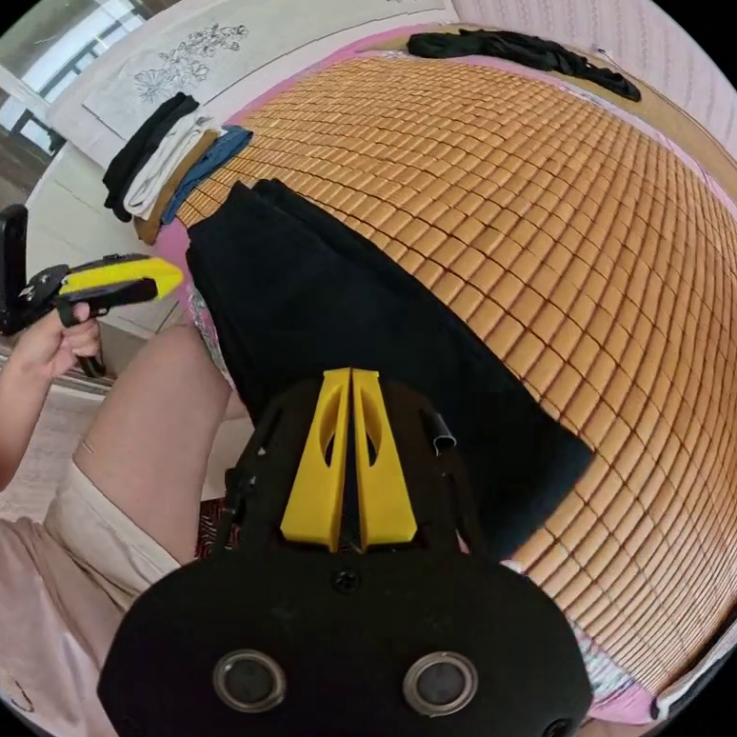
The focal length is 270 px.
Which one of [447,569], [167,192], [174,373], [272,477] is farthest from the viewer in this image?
[167,192]

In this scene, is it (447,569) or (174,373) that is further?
(174,373)

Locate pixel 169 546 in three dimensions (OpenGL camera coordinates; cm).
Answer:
(-26.8, -24.5, -25.1)

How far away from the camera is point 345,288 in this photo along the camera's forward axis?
0.990 ft

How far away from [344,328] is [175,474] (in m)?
0.311

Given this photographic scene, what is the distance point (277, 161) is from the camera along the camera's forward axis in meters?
0.466

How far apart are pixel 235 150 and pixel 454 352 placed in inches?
30.74

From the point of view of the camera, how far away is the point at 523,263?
0.943ft

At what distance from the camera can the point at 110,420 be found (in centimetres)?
25.4

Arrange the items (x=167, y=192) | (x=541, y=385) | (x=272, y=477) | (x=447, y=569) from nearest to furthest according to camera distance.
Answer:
1. (x=447, y=569)
2. (x=272, y=477)
3. (x=541, y=385)
4. (x=167, y=192)

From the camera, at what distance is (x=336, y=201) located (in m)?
0.376

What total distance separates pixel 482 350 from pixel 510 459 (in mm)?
110

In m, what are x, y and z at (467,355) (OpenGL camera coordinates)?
(0.100, 0.013, -0.262)

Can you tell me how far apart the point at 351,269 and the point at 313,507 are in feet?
0.960

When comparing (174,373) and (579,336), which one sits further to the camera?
(174,373)

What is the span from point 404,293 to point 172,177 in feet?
2.337

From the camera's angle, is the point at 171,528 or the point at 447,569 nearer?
the point at 447,569

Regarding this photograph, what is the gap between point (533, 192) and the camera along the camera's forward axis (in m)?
0.312

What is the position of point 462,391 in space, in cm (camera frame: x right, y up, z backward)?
(9.2, -2.2, -25.3)

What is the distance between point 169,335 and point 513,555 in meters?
0.552

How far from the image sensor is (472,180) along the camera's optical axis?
33.7 centimetres

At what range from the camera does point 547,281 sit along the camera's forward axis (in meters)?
0.276

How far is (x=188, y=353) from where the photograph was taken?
365 mm
